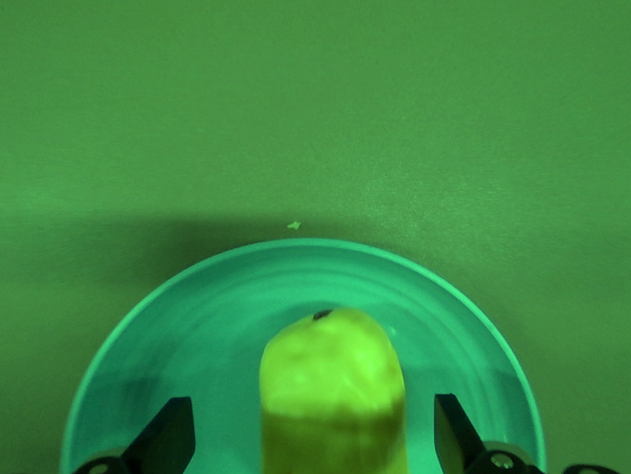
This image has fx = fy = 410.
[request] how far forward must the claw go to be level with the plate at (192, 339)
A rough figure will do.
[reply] 0.02 m.
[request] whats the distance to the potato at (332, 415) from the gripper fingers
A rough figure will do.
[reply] 0.02 m.
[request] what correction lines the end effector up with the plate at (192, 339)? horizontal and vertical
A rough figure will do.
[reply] Left by 0.05 m, up by 0.02 m.
